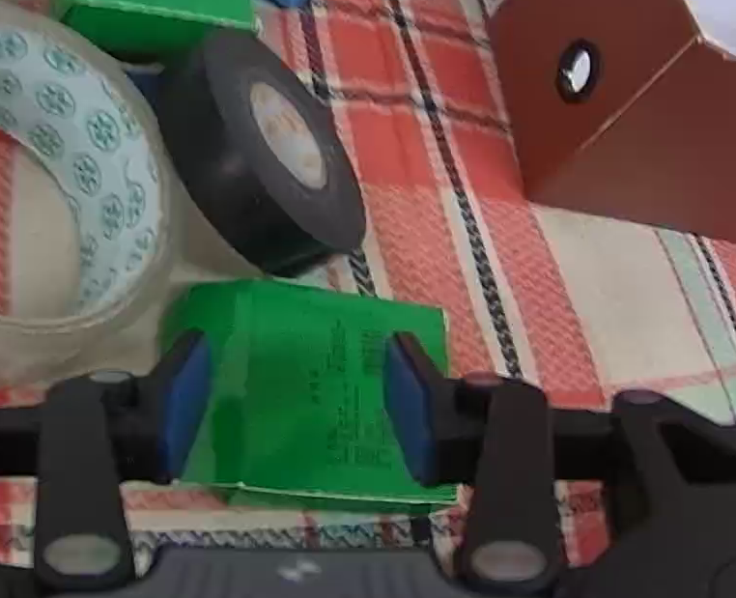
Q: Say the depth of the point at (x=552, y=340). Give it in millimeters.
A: Around 254 mm
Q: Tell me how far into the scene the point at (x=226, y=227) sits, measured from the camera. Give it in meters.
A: Around 0.179 m
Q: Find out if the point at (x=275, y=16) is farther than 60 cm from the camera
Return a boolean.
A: False
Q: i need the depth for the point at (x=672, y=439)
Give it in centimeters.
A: Around 9.1 cm
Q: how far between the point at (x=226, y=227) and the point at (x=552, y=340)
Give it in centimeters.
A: Around 13.1 cm
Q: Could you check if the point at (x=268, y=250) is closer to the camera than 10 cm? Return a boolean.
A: False
